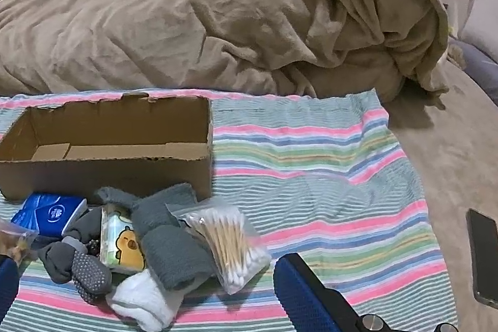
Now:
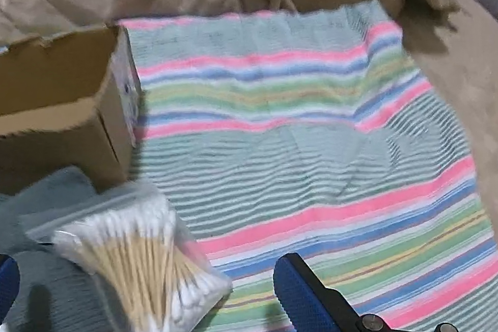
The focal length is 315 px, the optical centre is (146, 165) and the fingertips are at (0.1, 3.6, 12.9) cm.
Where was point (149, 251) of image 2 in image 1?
[233, 232]
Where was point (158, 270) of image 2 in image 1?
[239, 241]
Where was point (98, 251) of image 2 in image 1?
[210, 227]
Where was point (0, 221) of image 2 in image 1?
[145, 208]
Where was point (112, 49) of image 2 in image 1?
[207, 114]
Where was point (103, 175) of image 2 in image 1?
[199, 192]
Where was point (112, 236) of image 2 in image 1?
[215, 221]
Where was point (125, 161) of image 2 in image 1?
[211, 185]
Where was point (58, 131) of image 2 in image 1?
[187, 160]
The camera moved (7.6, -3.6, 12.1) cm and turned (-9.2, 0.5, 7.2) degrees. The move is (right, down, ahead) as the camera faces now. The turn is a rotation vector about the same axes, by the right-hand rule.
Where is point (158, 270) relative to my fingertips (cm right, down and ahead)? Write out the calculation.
Match in image 1: (239, 241)
Lens distortion: small
With the camera's turn undone = (239, 241) rotated by (9.2, -0.5, -7.2) degrees = (239, 177)
Disparity in y = 177 - 270 = -93 px
Pixels from centre = 177 - 165 = 12 px
Depth = (focal length · move down - pixels from centre · move ahead) / disparity = (315 · (-3.6) - 12 · 12.1) / (-93) = (-1134 - 145.2) / (-93) = -1279.2 / (-93) = 13.8 cm
Right of the camera ≈ 0.6 cm
Down from the camera ≈ 4.8 cm
From the fingertips = (right, down, depth) - fingertips = (0.6, 4.8, 13.8) - (0.1, 3.6, 12.9) = (0.5, 1.2, 0.9) cm
Between the fingers? maybe
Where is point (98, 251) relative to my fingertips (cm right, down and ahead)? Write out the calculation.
Match in image 1: (210, 227)
Lens distortion: small
With the camera's turn undone = (210, 227) rotated by (9.2, -0.5, -7.2) degrees = (210, 168)
Disparity in x = 210 - 98 = 112 px
Pixels from centre = 210 - 146 = 64 px
Depth = (focal length · move right - pixels from centre · move ahead) / disparity = (315 · 7.6 - 64 · 12.1) / 112 = (2394 - 774.4) / 112 = 1619.6 / 112 = 14.5 cm
Right of the camera ≈ -2.3 cm
Down from the camera ≈ 4.1 cm
From the fingertips = (right, down, depth) - fingertips = (-2.3, 4.1, 14.5) - (0.1, 3.6, 12.9) = (-2.4, 0.5, 1.6) cm
Between the fingers? maybe
